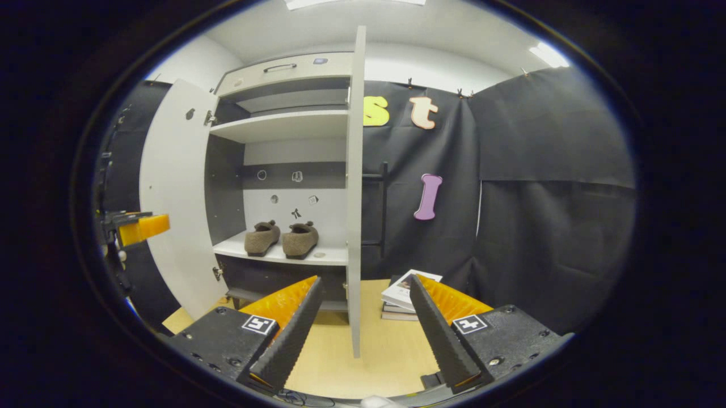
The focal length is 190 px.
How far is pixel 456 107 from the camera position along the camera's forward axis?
0.958 meters

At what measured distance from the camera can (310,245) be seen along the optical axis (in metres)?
0.516

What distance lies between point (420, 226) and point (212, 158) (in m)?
1.075

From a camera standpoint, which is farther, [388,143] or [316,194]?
[388,143]

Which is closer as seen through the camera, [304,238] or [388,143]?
[304,238]

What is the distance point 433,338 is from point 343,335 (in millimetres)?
583

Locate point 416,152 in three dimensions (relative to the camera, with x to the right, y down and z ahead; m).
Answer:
(0.310, -0.374, 0.989)

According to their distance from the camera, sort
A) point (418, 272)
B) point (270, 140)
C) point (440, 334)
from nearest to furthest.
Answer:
point (440, 334) < point (270, 140) < point (418, 272)

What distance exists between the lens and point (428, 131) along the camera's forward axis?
981 millimetres

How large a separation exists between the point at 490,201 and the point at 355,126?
105.5 centimetres

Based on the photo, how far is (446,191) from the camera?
3.303ft

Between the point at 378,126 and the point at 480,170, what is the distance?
0.716 meters

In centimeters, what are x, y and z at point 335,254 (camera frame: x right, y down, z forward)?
(-8.6, 15.9, 52.5)

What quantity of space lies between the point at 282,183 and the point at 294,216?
0.560 feet

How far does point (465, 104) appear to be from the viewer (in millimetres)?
936

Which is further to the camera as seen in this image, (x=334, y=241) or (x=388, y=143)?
(x=388, y=143)

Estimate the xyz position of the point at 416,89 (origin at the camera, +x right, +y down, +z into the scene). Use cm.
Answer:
(35.6, -91.9, 94.9)

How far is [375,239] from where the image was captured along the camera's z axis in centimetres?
100.0

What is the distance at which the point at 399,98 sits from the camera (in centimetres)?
95.1

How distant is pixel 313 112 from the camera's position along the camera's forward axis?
0.417m

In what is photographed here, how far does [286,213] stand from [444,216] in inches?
34.37

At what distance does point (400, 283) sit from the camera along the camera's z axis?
2.291 ft

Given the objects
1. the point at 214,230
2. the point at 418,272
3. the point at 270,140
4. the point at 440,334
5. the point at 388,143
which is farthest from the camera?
the point at 388,143
